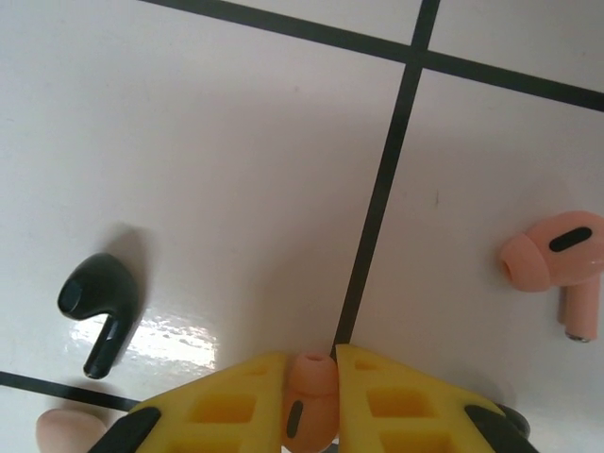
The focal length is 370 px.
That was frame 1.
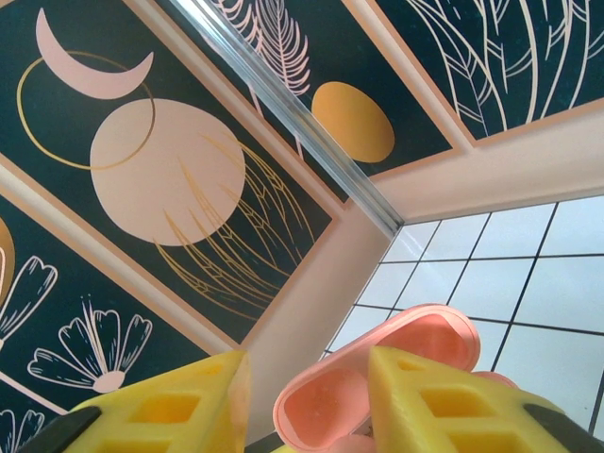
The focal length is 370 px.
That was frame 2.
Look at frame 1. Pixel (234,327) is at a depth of 0.093 metres.
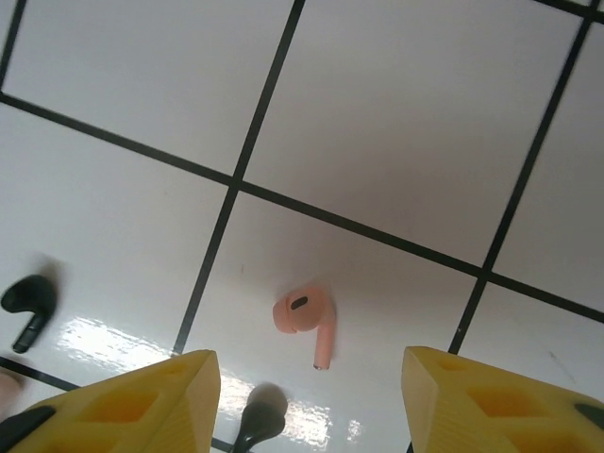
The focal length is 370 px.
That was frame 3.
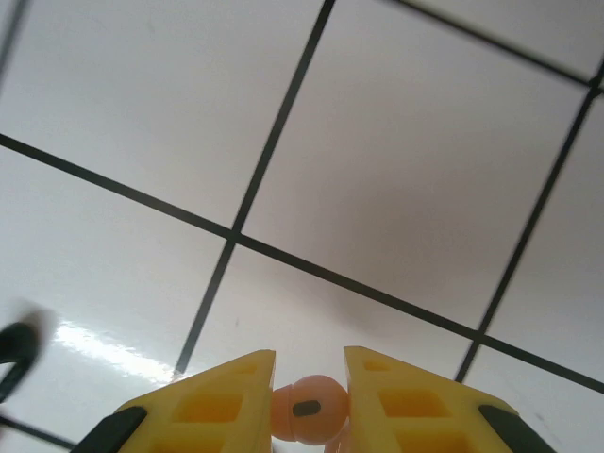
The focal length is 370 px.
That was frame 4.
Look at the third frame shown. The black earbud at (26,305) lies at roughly 0.137 metres from the camera.
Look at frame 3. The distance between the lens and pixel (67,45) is 0.140 metres.
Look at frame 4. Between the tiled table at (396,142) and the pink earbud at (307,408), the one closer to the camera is the pink earbud.
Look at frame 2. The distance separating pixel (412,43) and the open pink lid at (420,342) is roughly 0.502 metres.
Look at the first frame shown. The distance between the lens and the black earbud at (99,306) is 0.083 metres.
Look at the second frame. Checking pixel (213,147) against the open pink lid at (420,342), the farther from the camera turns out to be pixel (213,147).
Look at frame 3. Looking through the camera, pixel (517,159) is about 0.136 metres away.
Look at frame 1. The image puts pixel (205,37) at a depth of 0.082 metres.
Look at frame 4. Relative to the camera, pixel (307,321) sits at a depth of 0.139 metres.
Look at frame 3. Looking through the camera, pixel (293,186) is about 0.140 metres away.
